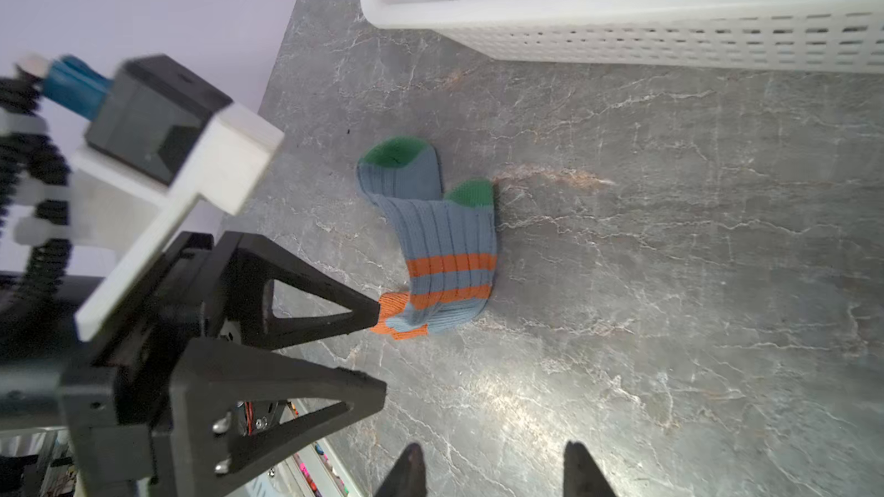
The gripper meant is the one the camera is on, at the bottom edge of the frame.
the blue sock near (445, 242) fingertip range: 165 mm
